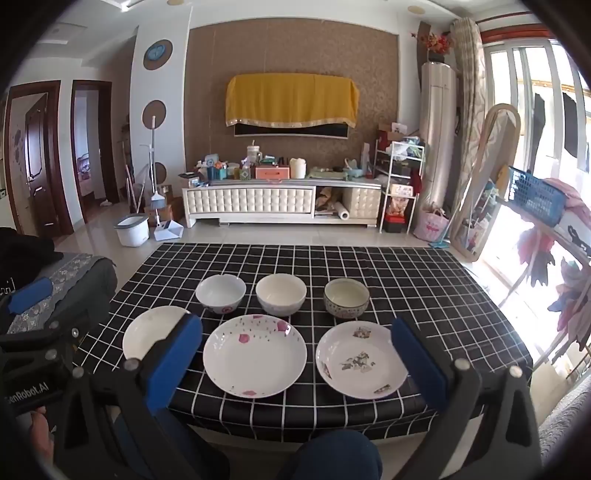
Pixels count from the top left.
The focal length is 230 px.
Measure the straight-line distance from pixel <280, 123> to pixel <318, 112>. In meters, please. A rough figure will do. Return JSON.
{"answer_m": 0.3}

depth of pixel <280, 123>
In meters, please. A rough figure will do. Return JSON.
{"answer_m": 1.6}

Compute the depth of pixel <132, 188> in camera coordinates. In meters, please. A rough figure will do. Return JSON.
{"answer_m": 1.7}

